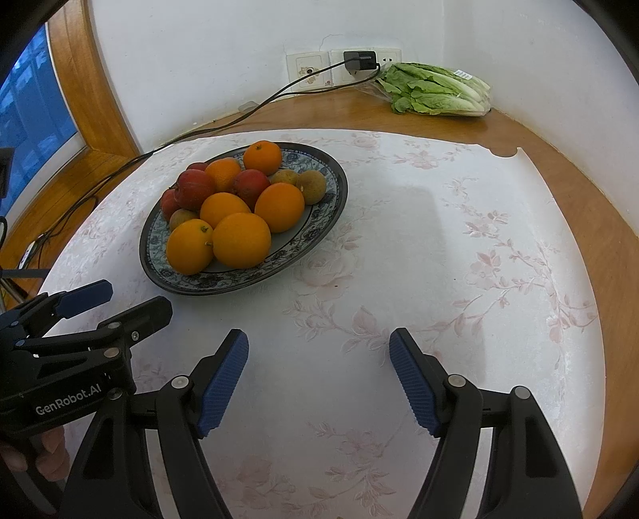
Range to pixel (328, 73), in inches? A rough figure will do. 15
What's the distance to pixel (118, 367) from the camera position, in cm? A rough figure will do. 6
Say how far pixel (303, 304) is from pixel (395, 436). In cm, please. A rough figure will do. 9
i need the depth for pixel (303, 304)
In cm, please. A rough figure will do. 14
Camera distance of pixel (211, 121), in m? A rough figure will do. 0.39
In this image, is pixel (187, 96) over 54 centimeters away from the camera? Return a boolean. False
